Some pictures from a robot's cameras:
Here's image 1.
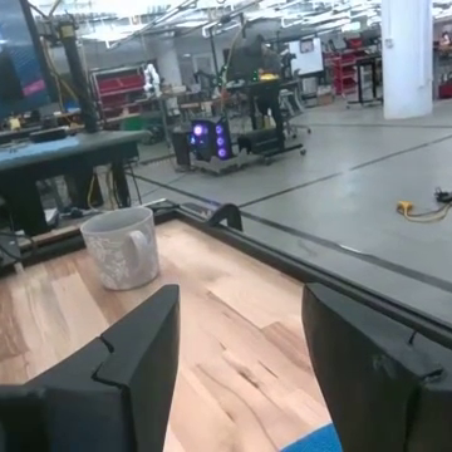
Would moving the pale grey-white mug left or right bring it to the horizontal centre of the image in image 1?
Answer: right
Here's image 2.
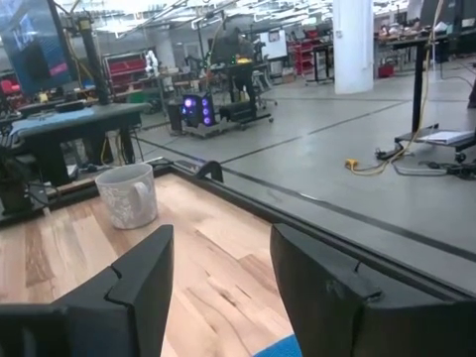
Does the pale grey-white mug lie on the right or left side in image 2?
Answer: left
